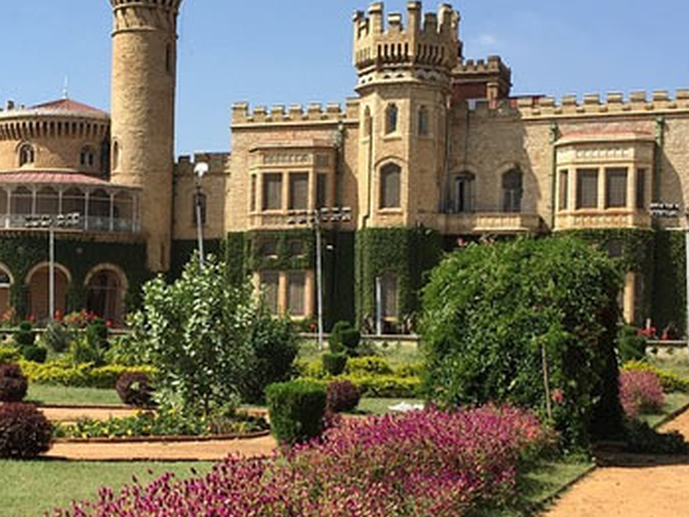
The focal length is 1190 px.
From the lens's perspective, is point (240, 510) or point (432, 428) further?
point (432, 428)

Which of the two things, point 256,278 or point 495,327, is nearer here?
point 495,327

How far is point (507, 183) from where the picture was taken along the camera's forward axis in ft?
155

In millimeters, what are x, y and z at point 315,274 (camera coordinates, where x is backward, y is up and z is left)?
(-47565, -635, 1162)

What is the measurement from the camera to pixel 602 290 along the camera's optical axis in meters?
18.3

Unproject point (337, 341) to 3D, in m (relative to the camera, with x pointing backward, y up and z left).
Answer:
(-35.35, -2.45, 0.22)

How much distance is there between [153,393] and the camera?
21785 millimetres

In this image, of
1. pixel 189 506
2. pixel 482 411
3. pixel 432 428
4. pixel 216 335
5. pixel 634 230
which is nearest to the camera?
pixel 189 506

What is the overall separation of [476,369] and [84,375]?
13.6 metres

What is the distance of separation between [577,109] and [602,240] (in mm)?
5642

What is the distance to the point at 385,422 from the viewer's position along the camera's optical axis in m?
13.5

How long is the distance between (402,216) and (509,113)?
5.91m

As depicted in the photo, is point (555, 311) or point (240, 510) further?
point (555, 311)

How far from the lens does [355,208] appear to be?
4784cm

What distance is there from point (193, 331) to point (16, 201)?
31681mm

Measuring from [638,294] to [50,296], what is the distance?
2280 cm

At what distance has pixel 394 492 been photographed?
1132cm

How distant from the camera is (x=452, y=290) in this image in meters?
18.9

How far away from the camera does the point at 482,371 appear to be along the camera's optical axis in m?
18.2

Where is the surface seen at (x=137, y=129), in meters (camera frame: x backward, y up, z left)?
(-50.51, 5.49, 8.79)

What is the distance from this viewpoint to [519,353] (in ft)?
59.2

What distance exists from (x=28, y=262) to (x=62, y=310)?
2.58 m

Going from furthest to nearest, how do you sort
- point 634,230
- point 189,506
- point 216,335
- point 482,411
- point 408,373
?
point 634,230
point 408,373
point 216,335
point 482,411
point 189,506
